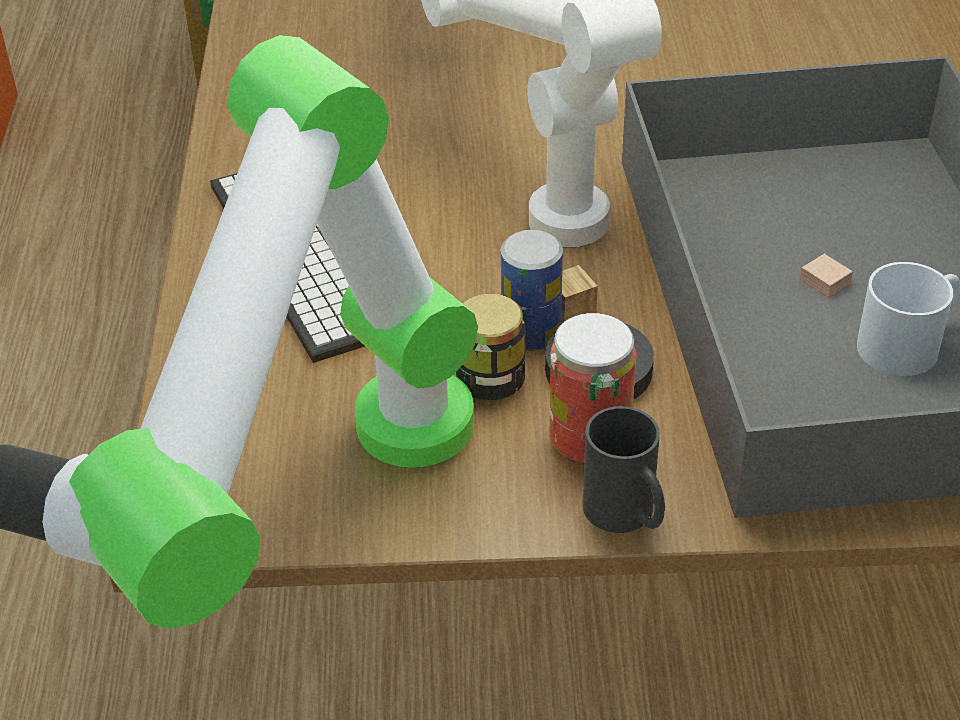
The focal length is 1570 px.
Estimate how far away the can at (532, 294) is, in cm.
174.2
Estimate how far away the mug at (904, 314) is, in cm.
169.4
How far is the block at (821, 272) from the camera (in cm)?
175.3
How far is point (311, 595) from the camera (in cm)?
228.3
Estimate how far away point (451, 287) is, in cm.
180.4
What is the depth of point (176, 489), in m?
1.02
